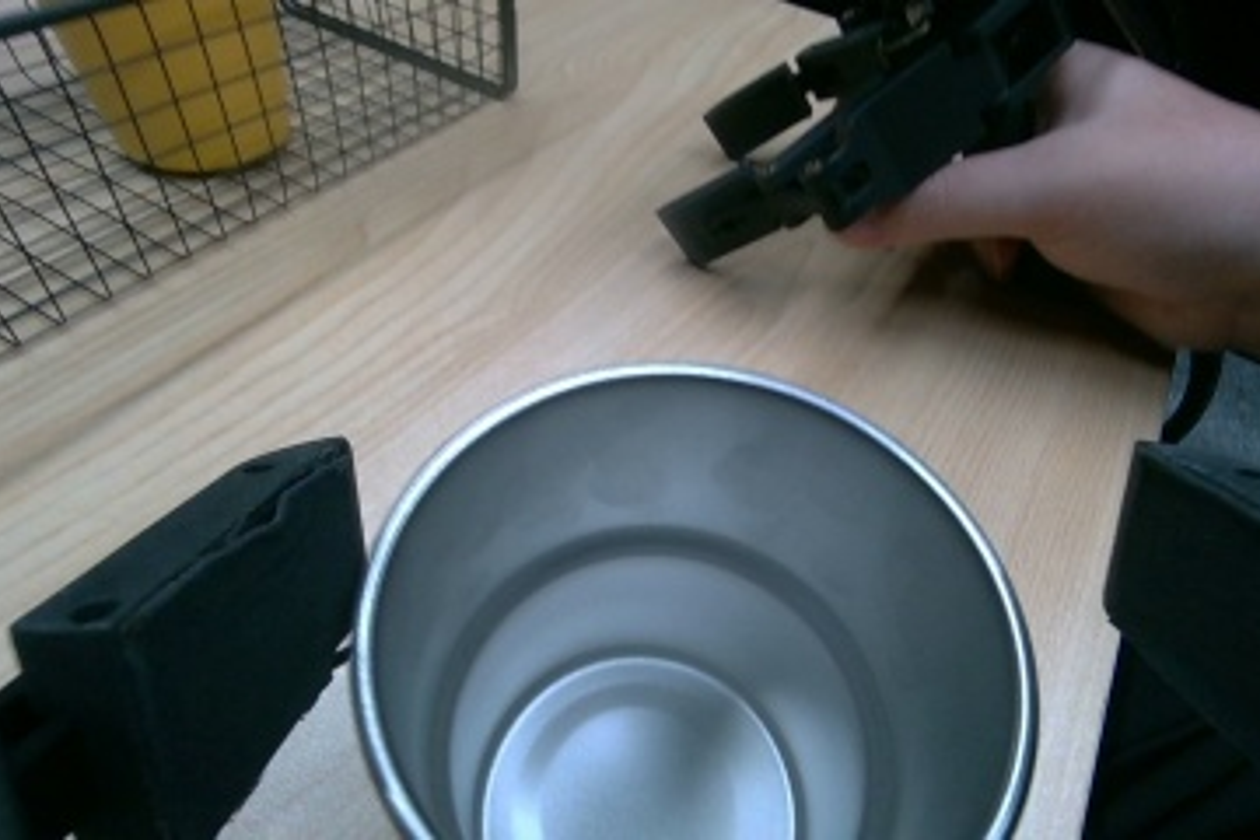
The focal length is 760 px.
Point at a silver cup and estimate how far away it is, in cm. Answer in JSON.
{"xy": [691, 645], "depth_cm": 15.1}
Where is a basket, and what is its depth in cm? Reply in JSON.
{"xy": [155, 159], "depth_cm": 25.9}
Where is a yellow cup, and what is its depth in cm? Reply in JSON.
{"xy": [176, 61], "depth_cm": 24.1}
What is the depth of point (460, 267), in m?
0.259
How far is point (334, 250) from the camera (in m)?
0.258
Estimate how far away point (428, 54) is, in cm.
36.4
